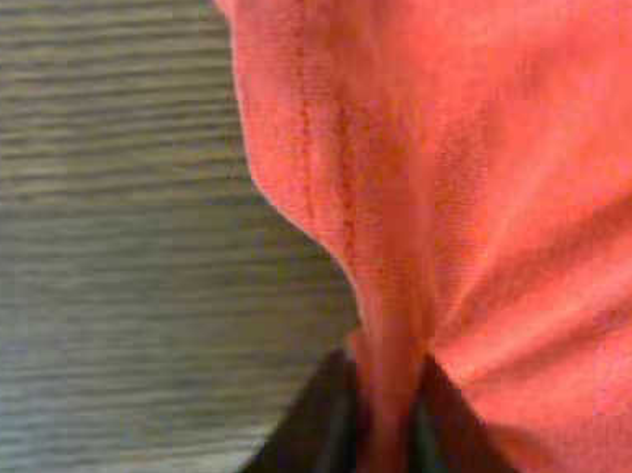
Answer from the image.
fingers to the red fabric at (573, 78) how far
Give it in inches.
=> 2.7 inches
